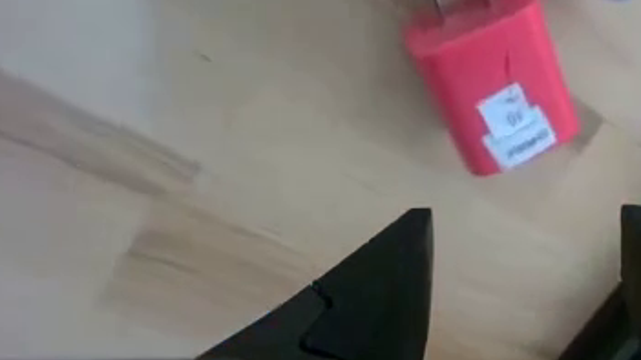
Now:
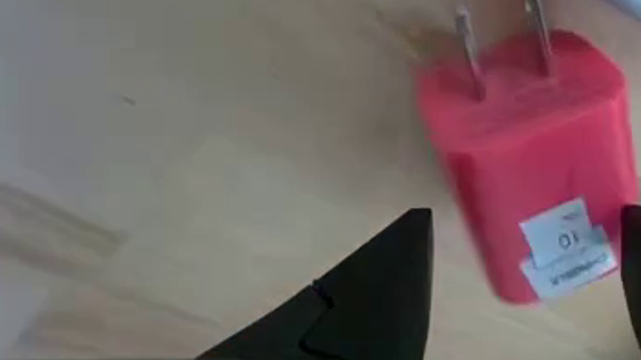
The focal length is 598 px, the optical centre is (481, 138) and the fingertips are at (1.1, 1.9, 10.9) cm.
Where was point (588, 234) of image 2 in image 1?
[528, 114]
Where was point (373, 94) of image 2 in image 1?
[373, 40]
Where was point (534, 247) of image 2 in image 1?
[490, 126]
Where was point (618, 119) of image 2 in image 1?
[535, 22]
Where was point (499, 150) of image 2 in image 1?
[453, 49]
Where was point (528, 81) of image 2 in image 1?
[476, 11]
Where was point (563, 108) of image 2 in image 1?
[496, 19]
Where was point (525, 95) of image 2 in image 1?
[472, 18]
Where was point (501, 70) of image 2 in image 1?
[459, 11]
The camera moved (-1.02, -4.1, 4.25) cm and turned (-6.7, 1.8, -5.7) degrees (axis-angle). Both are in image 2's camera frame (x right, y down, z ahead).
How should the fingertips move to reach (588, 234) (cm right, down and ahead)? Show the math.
Same point in image 1: (528, 114)
Lens distortion: small
Corrected for the turn = (528, 114) rotated by (6.7, -1.8, 5.7) degrees = (515, 47)
Parallax in y = 47 - 234 = -187 px
Pixels from centre = 47 - 138 = -91 px
Depth = (focal length * move down - pixels from centre * move ahead) / parallax = (598 * (-4.1) - (-91) * 4.25) / (-187) = (-2451.8 - (-386.75)) / (-187) = -2065.05 / (-187) = 11.0 cm
Right of the camera = (x - centre x) * depth / focal length = (588 - 481) * 11.0 / 598 = 2.0 cm
Down from the camera = (y - centre y) * depth / focal length = (234 - 138) * 11.0 / 598 = 1.8 cm
Offset = (right, down, depth) - fingertips = (2.0, 1.8, 11.0) - (1.1, 1.9, 10.9) = (0.9, -0.1, 0.1) cm
Would the fingertips close on that exact spot? yes
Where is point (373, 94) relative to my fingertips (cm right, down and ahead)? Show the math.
Same point in image 1: (373, 40)
Lens distortion: small
Corrected for the turn = (373, 40) rotated by (6.7, -1.8, 5.7) degrees = (364, -46)
Parallax in y = -46 - 94 = -140 px
Pixels from centre = -46 - 138 = -184 px
Depth = (focal length * move down - pixels from centre * move ahead) / parallax = (598 * (-4.1) - (-184) * 4.25) / (-140) = (-2451.8 - (-782)) / (-140) = -1669.8 / (-140) = 11.9 cm
Right of the camera = (x - centre x) * depth / focal length = (373 - 481) * 11.9 / 598 = -2.1 cm
Down from the camera = (y - centre y) * depth / focal length = (94 - 138) * 11.9 / 598 = -0.9 cm
Offset = (right, down, depth) - fingertips = (-2.1, -0.9, 11.9) - (1.1, 1.9, 10.9) = (-3.2, -2.8, 1.0) cm
Would the fingertips close on that exact spot? no
